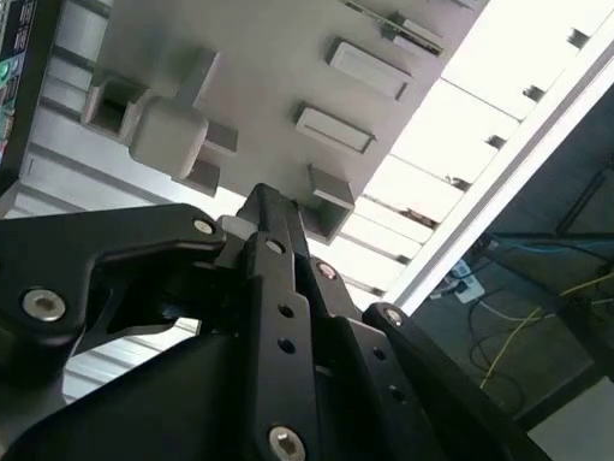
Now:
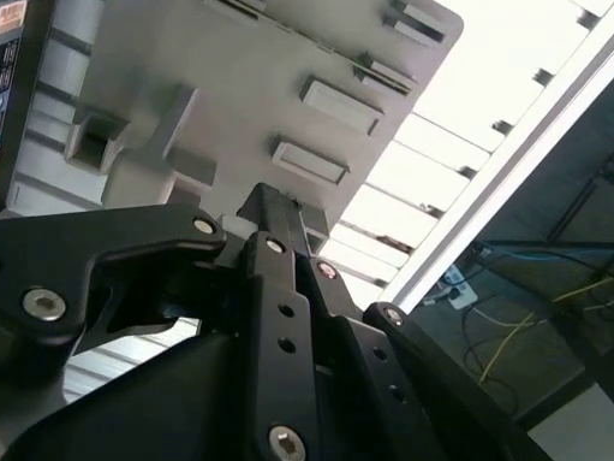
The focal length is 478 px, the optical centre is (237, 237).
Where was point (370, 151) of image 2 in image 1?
[397, 117]
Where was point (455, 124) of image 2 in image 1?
[485, 90]
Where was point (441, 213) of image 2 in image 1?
[467, 185]
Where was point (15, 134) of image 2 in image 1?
[29, 100]
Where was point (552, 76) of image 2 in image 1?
[587, 38]
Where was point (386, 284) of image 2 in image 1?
[408, 261]
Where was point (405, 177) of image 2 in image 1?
[432, 147]
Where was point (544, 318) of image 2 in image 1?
[552, 312]
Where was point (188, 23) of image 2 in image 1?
out of view
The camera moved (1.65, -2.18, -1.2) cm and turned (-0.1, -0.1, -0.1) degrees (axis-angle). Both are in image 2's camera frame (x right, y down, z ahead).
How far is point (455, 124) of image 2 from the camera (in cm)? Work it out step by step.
In image 1: (485, 90)
Lens distortion: small
With the camera's turn undone = (485, 90) rotated by (0.1, 0.1, 0.1) degrees = (486, 89)
Disparity in y = 89 - 124 = -35 px
Pixels from centre = 89 - 237 = -148 px
Depth = (focal length × move down - pixels from centre × move ahead) / disparity = (478 × (-2.18) - (-148) × (-1.2)) / (-35) = (-1042.04 - 177.6) / (-35) = -1219.64 / (-35) = 34.8 cm
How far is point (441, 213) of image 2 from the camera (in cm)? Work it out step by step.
In image 1: (467, 185)
Lens distortion: small
With the camera's turn undone = (467, 185) rotated by (0.1, 0.1, 0.1) degrees = (468, 185)
Disparity in y = 185 - 213 = -28 px
Pixels from centre = 185 - 237 = -52 px
Depth = (focal length × move down - pixels from centre × move ahead) / disparity = (478 × (-2.18) - (-52) × (-1.2)) / (-28) = (-1042.04 - 62.4) / (-28) = -1104.44 / (-28) = 39.4 cm
